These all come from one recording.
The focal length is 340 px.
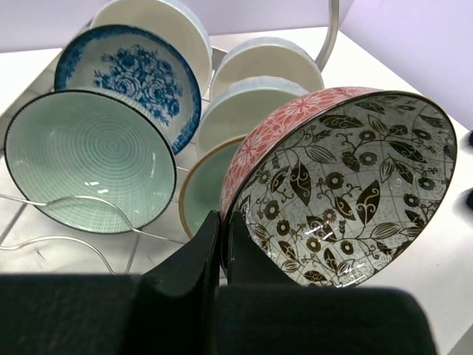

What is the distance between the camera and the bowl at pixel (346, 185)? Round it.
0.19 meters

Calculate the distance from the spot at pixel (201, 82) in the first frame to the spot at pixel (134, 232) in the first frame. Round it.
0.16 meters

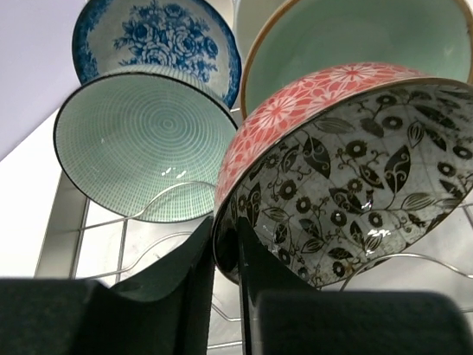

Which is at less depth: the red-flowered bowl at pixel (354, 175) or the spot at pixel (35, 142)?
The red-flowered bowl at pixel (354, 175)

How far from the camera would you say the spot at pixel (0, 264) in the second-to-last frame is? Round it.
0.25 meters

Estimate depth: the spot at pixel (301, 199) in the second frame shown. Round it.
0.18 meters

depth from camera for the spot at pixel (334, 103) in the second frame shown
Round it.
0.11 meters

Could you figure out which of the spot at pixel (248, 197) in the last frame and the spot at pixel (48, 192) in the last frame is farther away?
The spot at pixel (48, 192) in the last frame

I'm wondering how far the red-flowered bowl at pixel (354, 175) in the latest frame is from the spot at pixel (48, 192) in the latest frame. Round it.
0.31 meters

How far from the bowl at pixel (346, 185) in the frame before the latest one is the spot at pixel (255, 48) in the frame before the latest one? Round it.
0.18 meters

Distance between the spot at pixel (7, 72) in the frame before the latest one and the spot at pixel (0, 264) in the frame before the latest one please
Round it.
0.24 meters

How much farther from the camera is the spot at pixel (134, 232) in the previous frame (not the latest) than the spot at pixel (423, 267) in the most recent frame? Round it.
0.10 meters

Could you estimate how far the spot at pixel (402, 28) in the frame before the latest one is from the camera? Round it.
0.78 meters

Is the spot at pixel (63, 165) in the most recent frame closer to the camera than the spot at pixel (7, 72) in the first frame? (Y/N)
Y

